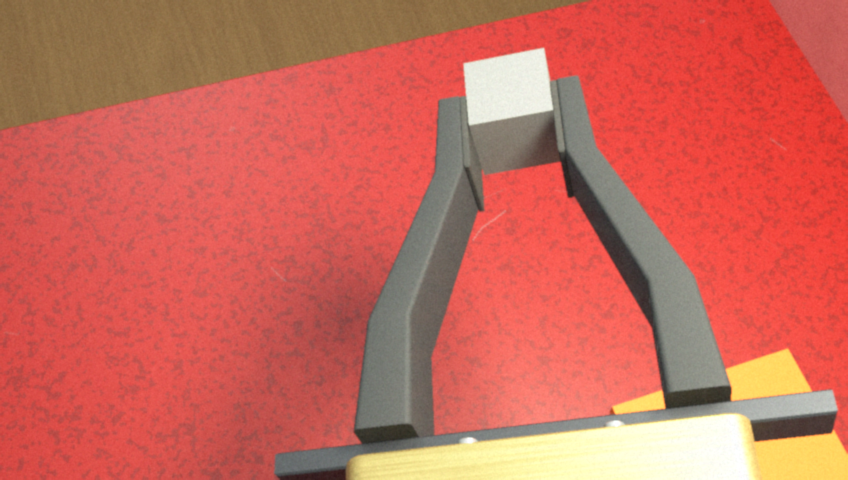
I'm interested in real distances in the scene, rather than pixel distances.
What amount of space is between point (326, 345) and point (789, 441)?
0.19 meters

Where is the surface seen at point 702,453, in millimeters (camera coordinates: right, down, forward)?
(60, 46, 223)

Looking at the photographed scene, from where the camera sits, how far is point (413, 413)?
0.809 ft

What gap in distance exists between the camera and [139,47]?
1.54 meters

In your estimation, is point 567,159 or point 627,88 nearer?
point 567,159

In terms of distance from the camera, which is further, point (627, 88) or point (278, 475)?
point (627, 88)

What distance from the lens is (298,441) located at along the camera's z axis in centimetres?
41.0

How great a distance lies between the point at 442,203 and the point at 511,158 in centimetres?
3.6

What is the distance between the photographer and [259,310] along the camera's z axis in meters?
0.44

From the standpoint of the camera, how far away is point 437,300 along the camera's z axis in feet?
0.91

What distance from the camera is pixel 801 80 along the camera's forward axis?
51.7cm

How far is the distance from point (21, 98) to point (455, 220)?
1350 millimetres

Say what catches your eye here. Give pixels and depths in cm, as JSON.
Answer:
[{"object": "block", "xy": [511, 111], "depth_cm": 29.0}]

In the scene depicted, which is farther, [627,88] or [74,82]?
[74,82]

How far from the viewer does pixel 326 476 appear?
0.830ft

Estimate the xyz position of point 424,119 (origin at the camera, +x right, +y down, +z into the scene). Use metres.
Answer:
(0.000, -0.058, 0.491)

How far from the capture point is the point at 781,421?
0.760ft

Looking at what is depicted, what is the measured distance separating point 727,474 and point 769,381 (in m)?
0.22
